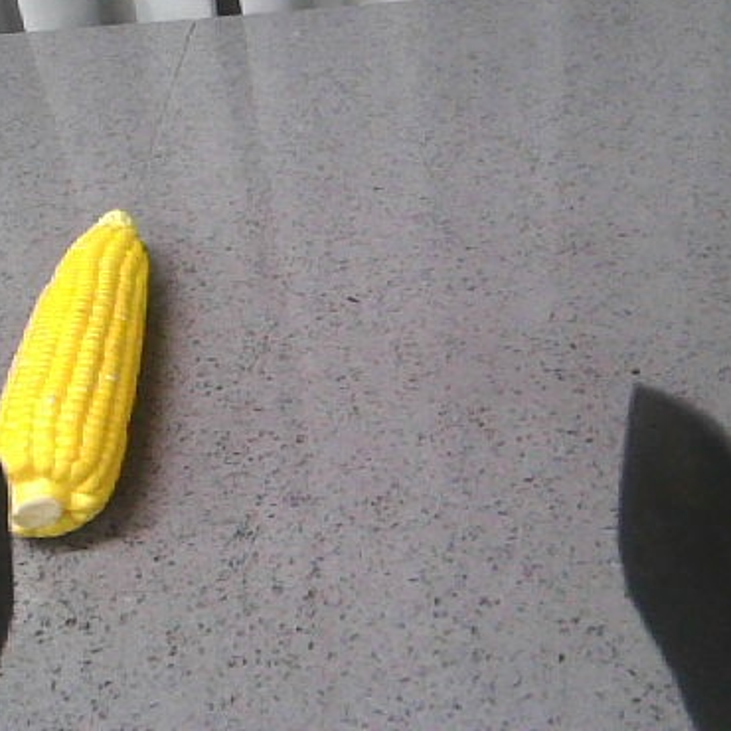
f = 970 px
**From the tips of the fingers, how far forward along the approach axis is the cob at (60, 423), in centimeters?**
Close to 19.5 centimeters.

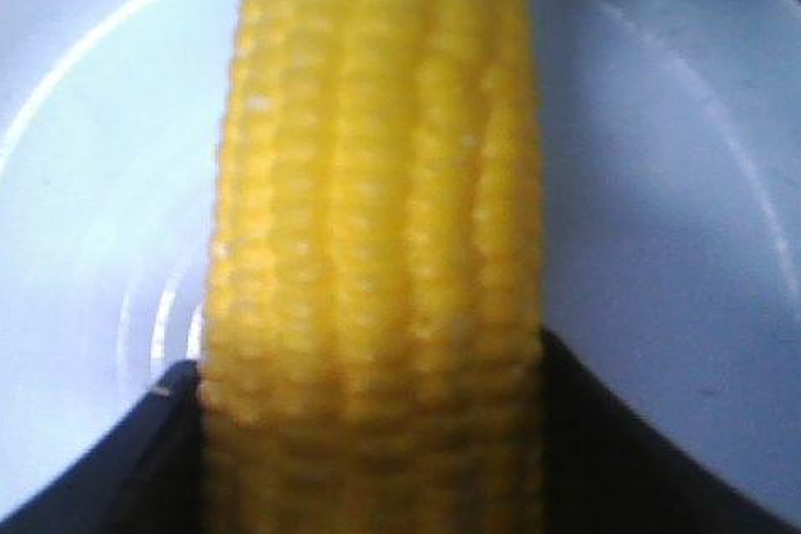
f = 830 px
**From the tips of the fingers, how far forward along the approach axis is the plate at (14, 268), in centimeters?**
Close to 4.7 centimeters.

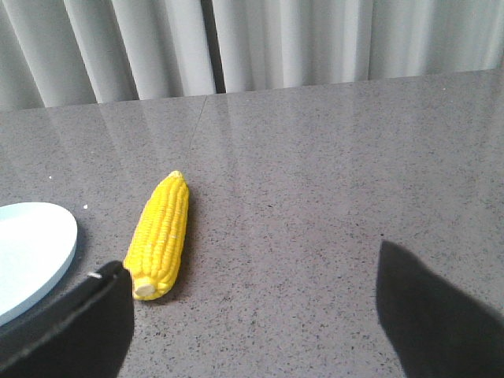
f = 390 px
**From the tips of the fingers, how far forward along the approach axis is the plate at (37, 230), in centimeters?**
Close to 30.2 centimeters.

